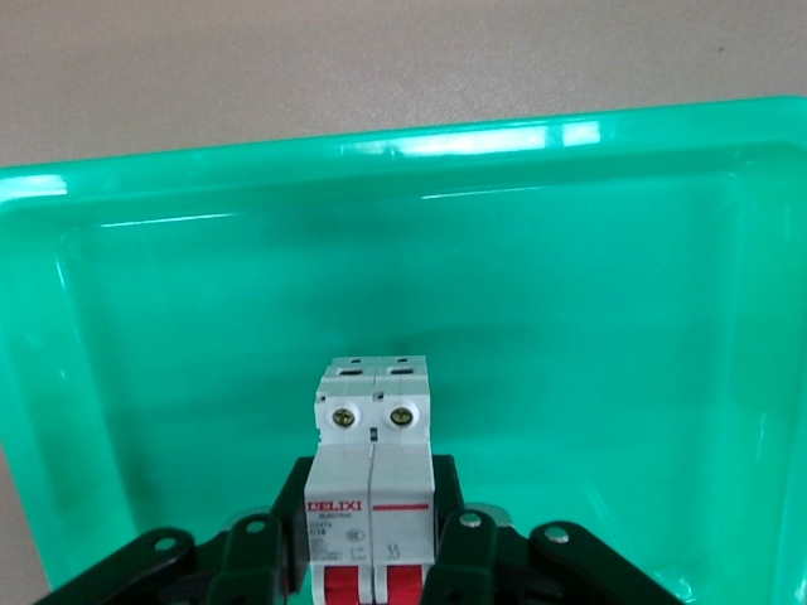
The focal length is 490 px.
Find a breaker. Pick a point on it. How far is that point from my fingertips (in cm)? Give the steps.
Where the fingertips would meet: at (374, 482), depth ≈ 16.4 cm
Breaker: at (371, 479), depth ≈ 13.6 cm
Forward = object depth - fingertip depth = 13.6 - 16.4 = -2.8 cm
Right of the fingertips ≈ 0.1 cm
Down from the fingertips ≈ -1.1 cm
Distance = sqrt(forward^2 + right^2 + down^2) = sqrt((-2.8)^2 + 0.1^2 + (-1.1)^2) = 3.0 cm
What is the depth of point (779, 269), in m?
0.190
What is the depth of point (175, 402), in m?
0.221
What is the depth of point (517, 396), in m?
0.220
